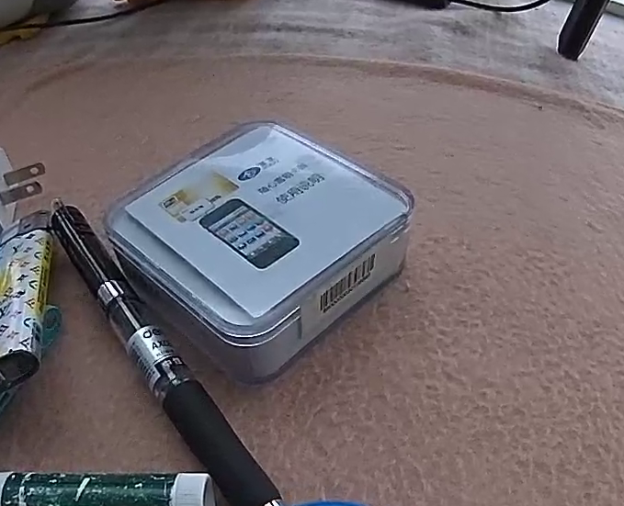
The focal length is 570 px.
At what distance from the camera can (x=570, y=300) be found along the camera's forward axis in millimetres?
169

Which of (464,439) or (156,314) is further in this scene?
(156,314)

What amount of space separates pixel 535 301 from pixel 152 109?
18.4 cm

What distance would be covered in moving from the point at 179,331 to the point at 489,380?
0.089 meters

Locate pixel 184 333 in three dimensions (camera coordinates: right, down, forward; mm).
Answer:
(-36, 22, 157)

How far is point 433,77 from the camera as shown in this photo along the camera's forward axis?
0.877 feet

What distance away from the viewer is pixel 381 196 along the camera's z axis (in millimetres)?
164

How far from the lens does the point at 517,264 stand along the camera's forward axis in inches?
7.07

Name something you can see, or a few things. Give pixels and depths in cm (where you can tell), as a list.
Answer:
- clear plastic case (262, 250)
- Mentholatum lip balm (83, 502): 11.2 cm
- patterned lighter (14, 314): 14.1 cm
- black pen (161, 360): 14.1 cm

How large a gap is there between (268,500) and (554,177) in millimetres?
168

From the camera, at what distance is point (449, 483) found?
12.9 centimetres

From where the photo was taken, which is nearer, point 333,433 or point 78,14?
point 333,433

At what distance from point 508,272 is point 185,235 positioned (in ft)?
0.331

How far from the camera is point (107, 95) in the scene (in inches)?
10.55

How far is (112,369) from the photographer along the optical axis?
0.507ft

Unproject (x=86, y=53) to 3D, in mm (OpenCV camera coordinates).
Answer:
(-133, -131, 316)

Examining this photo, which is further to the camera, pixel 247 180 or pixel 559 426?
pixel 247 180

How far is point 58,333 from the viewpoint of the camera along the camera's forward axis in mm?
165
